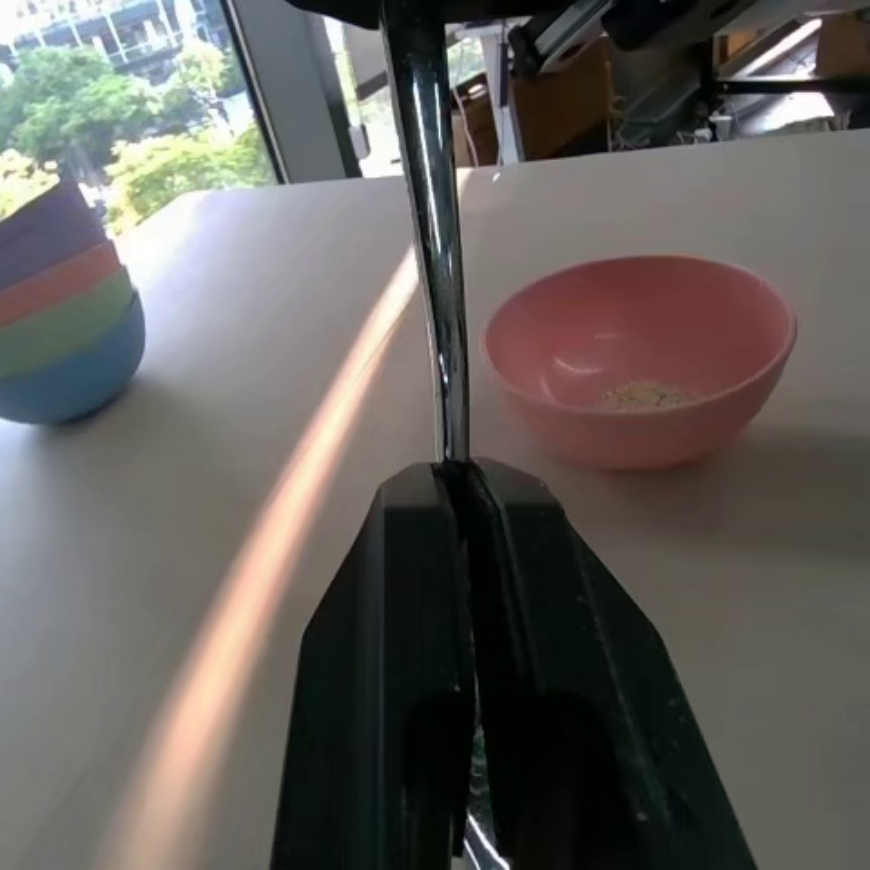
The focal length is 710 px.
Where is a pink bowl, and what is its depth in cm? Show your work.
Location: (640, 365)
Edges: (492, 363), (785, 363)
Apparent span = 785 - 492 = 293 px
Real span ~ 12.5 cm
Distance from the camera = focal length * real span / apparent span = 710 * 12.5 / 293 = 30.3 cm
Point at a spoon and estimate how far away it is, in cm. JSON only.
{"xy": [432, 234], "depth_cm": 9.3}
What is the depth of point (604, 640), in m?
0.06
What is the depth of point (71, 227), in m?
0.40
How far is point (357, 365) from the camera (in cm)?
40.6
